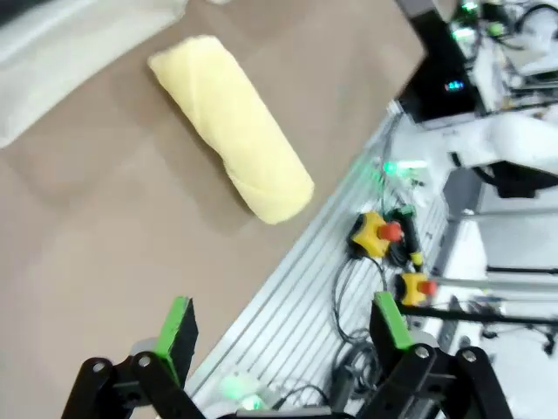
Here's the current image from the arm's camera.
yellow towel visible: YES.
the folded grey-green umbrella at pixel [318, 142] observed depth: Not visible.
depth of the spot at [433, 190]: 810 millimeters.
